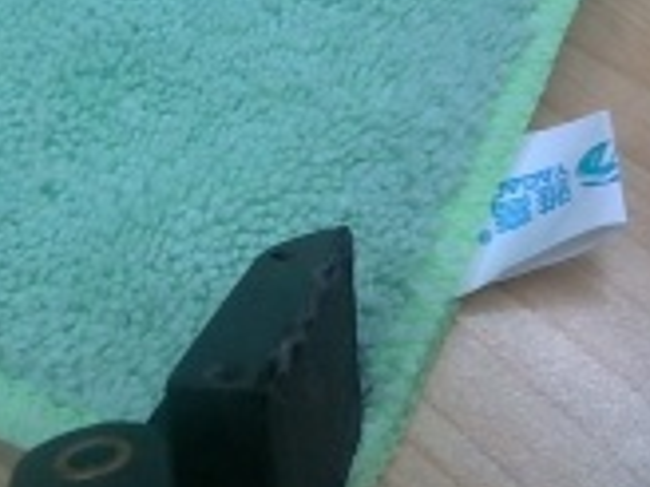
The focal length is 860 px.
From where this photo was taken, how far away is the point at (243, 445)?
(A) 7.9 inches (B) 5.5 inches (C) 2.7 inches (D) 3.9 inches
C
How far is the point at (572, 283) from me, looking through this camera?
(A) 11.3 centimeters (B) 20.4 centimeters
A
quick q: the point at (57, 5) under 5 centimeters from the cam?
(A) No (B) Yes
A
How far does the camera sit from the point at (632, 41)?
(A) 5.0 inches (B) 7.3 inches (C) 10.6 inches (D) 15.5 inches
A
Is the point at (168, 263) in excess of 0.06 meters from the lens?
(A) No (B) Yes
B
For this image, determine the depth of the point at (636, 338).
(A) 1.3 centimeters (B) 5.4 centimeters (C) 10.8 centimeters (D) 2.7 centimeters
C
